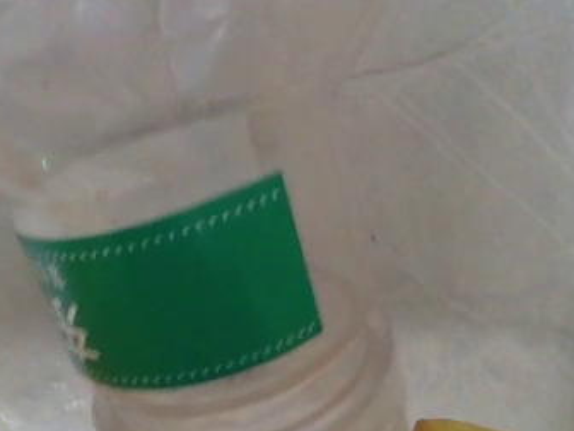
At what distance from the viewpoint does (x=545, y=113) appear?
0.12 m

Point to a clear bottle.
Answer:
[171,288]

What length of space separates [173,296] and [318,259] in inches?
1.52

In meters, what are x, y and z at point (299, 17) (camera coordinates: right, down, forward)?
(0.002, -0.030, 0.103)

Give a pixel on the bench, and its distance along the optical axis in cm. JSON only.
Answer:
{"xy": [547, 134], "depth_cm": 11.8}

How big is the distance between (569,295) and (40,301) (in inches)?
3.58

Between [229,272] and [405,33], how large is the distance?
0.172 feet

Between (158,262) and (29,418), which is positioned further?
(29,418)

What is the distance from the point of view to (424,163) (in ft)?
0.37

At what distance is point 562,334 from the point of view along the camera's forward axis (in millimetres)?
126

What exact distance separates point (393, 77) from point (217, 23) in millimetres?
30

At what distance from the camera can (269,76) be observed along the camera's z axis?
0.338 feet

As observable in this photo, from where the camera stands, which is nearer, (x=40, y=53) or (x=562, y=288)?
(x=40, y=53)

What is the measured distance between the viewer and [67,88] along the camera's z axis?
0.298 ft

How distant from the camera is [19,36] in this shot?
0.294 ft

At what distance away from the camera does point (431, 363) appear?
0.399ft

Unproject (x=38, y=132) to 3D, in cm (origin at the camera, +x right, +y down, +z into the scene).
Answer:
(-3.5, -1.2, 9.1)

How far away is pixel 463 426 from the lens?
0.09m

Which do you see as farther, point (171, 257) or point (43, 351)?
point (43, 351)
